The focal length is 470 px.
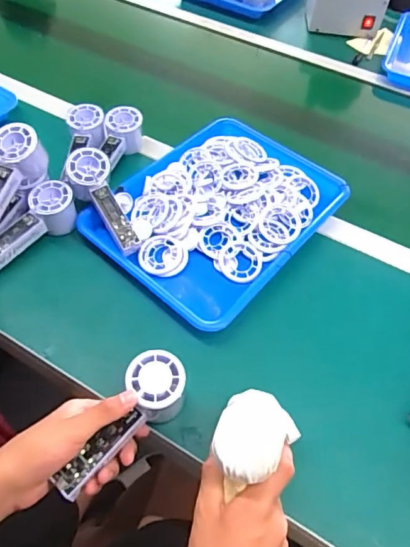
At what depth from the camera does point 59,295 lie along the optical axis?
1.963 feet

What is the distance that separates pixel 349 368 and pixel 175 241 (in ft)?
0.878

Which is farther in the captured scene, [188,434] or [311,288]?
[311,288]

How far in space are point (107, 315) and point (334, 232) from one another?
34.7cm

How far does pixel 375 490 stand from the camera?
1.705 ft

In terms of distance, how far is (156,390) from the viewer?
46.8cm

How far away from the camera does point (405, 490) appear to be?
0.514 metres

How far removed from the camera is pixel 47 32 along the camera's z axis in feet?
3.232

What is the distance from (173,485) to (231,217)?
38.4cm

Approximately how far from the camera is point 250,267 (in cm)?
62.4

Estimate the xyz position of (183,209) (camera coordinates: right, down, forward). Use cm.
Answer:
(-3.0, -9.3, 64.3)

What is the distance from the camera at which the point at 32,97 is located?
2.718 feet

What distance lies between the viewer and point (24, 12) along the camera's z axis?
0.993m

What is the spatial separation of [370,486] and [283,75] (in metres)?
0.984

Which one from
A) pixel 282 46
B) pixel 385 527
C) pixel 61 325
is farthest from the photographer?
pixel 282 46

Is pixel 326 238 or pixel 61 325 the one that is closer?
pixel 61 325

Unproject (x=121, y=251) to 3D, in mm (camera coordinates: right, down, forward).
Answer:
(-110, -34, 611)

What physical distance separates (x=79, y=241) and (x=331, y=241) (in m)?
0.352

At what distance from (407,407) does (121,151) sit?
1.699 ft

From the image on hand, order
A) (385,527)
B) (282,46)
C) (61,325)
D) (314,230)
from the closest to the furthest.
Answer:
(385,527)
(61,325)
(314,230)
(282,46)

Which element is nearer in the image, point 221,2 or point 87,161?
point 87,161

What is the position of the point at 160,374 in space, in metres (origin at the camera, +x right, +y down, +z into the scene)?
(-0.044, 0.095, 0.477)

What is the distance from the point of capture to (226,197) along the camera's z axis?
0.673 meters
